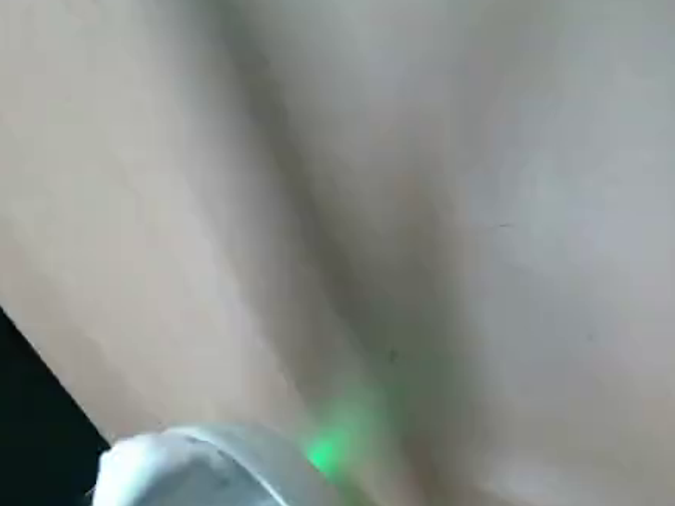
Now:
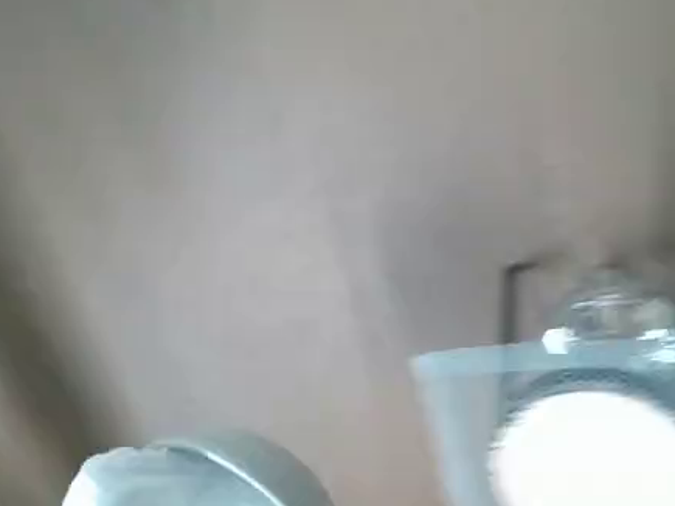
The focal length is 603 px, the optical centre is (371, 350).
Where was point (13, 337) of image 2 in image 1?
[286, 168]
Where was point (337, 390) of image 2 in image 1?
out of view
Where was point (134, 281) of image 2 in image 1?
[455, 67]
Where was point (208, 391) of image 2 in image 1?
[535, 212]
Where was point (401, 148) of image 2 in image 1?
out of view
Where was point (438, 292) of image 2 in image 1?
out of view
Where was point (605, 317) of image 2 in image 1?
out of view
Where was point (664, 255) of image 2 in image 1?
out of view
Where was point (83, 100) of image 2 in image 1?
out of view
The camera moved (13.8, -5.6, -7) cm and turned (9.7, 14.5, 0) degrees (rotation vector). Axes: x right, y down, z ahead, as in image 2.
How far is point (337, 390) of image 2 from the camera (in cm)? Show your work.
Same point in image 1: out of view, so can't triangulate
Estimated depth ~ 44.1 cm
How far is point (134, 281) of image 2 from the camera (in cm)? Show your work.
Same point in image 1: (455, 67)
Lens distortion: small
With the camera's turn undone = (455, 67) rotated by (-9.7, -14.5, 0) degrees = (301, 184)
Disparity in x = 301 - 134 = 167 px
Pixels from centre = 301 - 371 = -70 px
Depth = (focal length * move right - pixels from centre * move ahead) / disparity = (603 * 13.8 - (-70) * (-7)) / 167 = (8321.4 - 490) / 167 = 7831.4 / 167 = 46.9 cm
